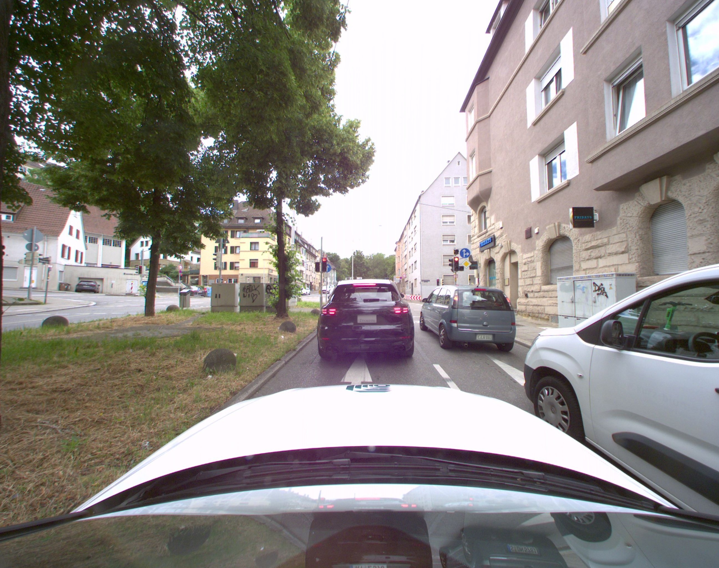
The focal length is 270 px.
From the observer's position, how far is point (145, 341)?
5.16 m

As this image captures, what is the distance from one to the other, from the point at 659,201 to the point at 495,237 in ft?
27.3

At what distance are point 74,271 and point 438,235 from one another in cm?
4641

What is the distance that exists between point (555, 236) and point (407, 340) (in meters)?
8.28

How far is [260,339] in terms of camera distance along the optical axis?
6.53 meters

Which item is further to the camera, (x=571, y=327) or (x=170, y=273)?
(x=170, y=273)

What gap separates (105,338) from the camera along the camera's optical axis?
245 inches

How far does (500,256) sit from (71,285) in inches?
1863

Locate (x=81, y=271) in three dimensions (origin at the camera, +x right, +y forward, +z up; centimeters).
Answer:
(-3560, 3389, 138)

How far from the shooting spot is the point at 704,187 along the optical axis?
5.42 metres

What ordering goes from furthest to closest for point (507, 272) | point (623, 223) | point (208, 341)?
point (507, 272), point (623, 223), point (208, 341)

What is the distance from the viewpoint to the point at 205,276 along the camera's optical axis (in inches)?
2023

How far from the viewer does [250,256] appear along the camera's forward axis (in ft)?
155

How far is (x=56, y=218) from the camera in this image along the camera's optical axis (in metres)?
32.4

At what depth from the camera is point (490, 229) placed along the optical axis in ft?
50.0

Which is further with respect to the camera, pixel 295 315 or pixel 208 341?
pixel 295 315

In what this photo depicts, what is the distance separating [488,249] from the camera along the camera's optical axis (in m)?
15.2

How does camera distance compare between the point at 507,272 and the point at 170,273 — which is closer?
the point at 507,272

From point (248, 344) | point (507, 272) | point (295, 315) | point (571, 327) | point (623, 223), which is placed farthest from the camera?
point (507, 272)

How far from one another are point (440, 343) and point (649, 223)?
608 centimetres

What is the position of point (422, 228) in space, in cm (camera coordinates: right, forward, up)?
(790, 3656, 726)

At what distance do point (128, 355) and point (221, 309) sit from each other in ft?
28.1

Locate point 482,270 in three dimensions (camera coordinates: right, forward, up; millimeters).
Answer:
(7156, 16346, 706)
